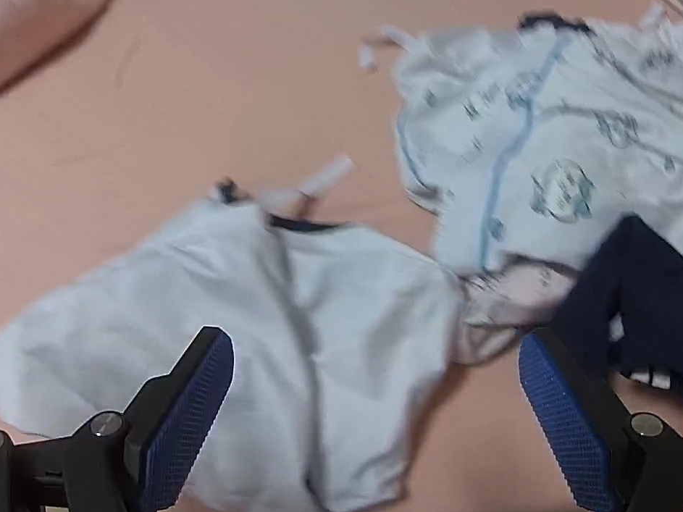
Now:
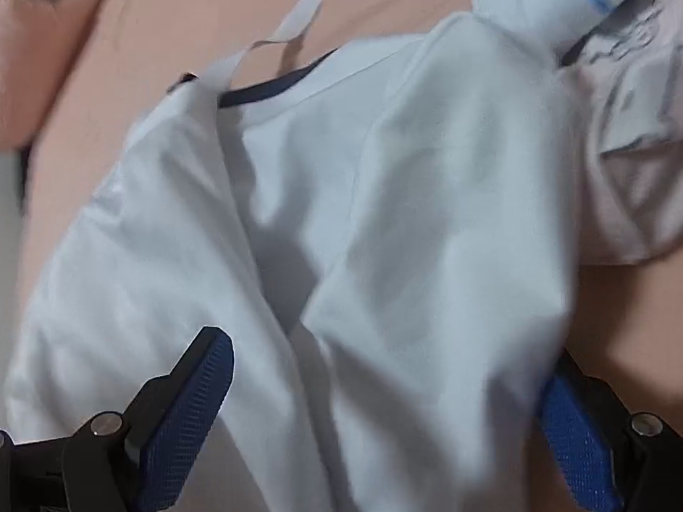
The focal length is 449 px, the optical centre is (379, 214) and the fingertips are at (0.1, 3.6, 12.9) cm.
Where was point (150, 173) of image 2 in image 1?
[245, 258]
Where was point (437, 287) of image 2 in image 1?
[395, 354]
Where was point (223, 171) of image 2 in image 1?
[282, 270]
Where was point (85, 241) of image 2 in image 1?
[168, 273]
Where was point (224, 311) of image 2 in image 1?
[277, 346]
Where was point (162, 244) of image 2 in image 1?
[246, 301]
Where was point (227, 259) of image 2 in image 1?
[289, 326]
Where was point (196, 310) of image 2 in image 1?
[255, 340]
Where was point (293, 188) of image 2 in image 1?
[319, 293]
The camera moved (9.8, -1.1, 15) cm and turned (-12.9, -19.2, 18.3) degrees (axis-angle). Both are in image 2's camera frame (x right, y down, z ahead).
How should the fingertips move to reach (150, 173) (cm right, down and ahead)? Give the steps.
In image 1: (245, 258)
Lens distortion: large, but it has little effect on this depth
Corrected for the turn = (245, 258) rotated by (12.9, 19.2, -18.3) degrees = (401, 172)
Shift in x = 401 - 150 = 251 px
Pixels from centre = 401 - 379 = 22 px
Depth = (focal length * move right - pixels from centre * move ahead) / shift = (449 * 9.8 - 22 * 15) / 251 = (4400.2 - 330) / 251 = 4070.2 / 251 = 16.2 cm
Right of the camera ≈ -9.2 cm
Down from the camera ≈ -1.6 cm
From the fingertips = (right, down, depth) - fingertips = (-9.2, -1.6, 16.2) - (0.1, 3.6, 12.9) = (-9.3, -5.2, 3.3) cm
Between the fingers? no
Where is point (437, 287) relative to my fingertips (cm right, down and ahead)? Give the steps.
In image 1: (395, 354)
Lens distortion: small
Corrected for the turn = (395, 354) rotated by (12.9, 19.2, -18.3) degrees = (578, 219)
Shift in x = 578 - 437 = 141 px
Pixels from centre = 578 - 379 = 199 px
Depth = (focal length * move right - pixels from centre * move ahead) / shift = (449 * 9.8 - 199 * 15) / 141 = (4400.2 - 2985) / 141 = 1415.2 / 141 = 10.0 cm
Right of the camera = (x - centre x) * depth / focal length = (437 - 379) * 10.0 / 449 = 1.3 cm
Down from the camera = (y - centre y) * depth / focal length = (287 - 214) * 10.0 / 449 = 1.6 cm
From the fingertips = (right, down, depth) - fingertips = (1.3, 1.6, 10.0) - (0.1, 3.6, 12.9) = (1.2, -2.0, -2.9) cm
Between the fingers? no
